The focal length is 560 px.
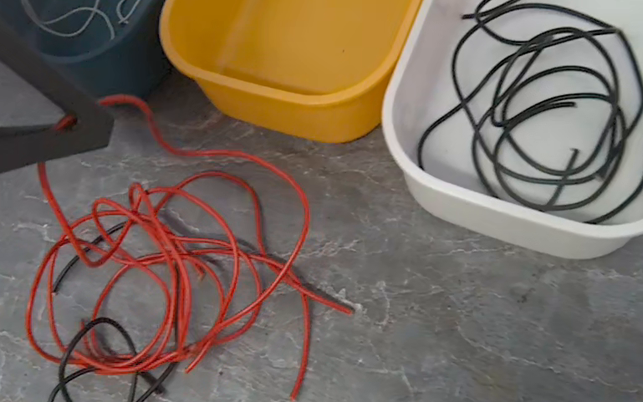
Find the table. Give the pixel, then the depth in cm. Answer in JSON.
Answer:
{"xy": [548, 389], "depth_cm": 30.6}

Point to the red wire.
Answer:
(167, 266)

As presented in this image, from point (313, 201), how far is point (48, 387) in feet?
0.690

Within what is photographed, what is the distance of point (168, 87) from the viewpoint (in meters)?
0.446

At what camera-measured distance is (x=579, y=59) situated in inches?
15.21

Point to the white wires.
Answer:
[104,8]

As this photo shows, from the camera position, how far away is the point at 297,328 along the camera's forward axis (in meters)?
0.346

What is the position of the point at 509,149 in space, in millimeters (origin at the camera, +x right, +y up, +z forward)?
(121, 29, 368)

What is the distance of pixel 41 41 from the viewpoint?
19.12 inches

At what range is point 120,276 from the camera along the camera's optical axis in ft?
1.260

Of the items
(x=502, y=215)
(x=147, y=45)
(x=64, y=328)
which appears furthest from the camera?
(x=147, y=45)

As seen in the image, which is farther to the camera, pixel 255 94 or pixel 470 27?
pixel 470 27

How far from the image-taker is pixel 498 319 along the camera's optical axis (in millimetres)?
327

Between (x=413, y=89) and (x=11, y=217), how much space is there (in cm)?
30.7

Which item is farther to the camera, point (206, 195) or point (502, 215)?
point (206, 195)

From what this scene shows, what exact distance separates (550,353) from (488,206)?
0.309ft

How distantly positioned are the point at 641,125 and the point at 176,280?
30.9 cm

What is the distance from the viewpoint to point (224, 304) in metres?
0.357

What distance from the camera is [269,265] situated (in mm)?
361

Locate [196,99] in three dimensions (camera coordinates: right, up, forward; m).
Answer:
(-0.095, 0.070, 0.436)
